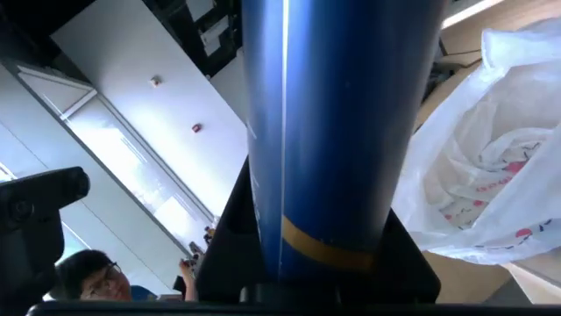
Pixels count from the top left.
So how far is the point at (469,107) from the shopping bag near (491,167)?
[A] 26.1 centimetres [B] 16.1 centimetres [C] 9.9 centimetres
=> [C] 9.9 centimetres
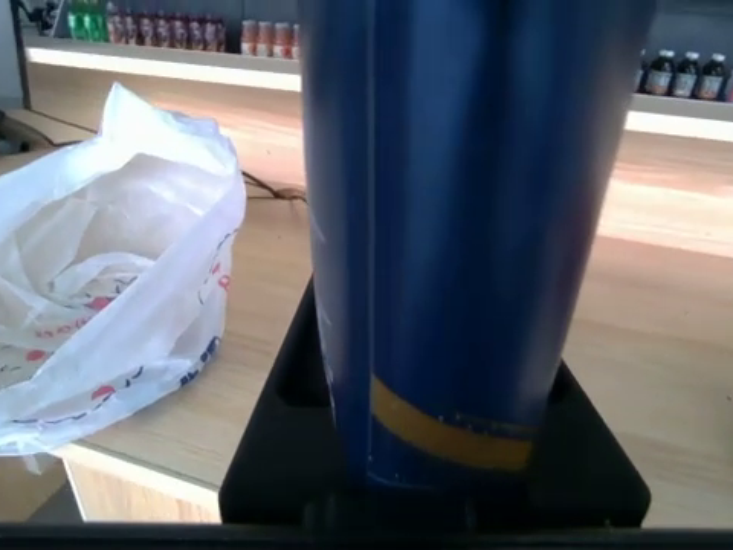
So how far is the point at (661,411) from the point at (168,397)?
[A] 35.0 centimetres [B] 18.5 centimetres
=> [A] 35.0 centimetres
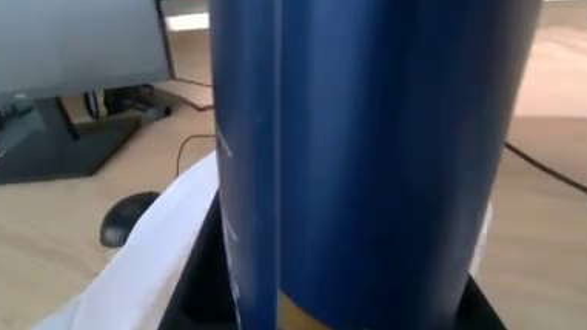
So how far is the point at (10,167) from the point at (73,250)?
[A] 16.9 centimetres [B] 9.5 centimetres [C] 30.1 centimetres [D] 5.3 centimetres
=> [C] 30.1 centimetres
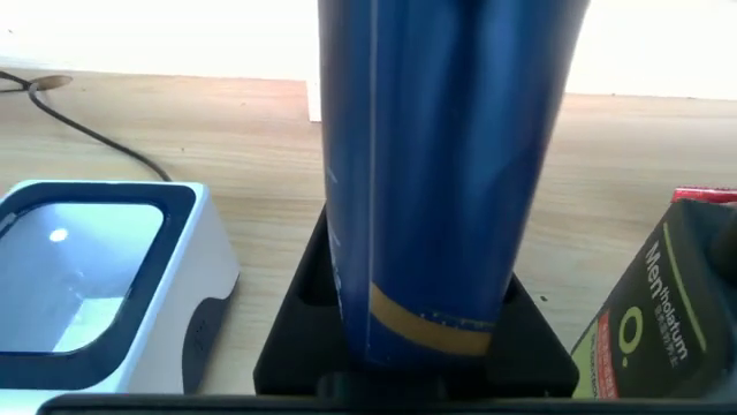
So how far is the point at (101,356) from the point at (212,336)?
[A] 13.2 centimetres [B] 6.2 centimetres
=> [B] 6.2 centimetres
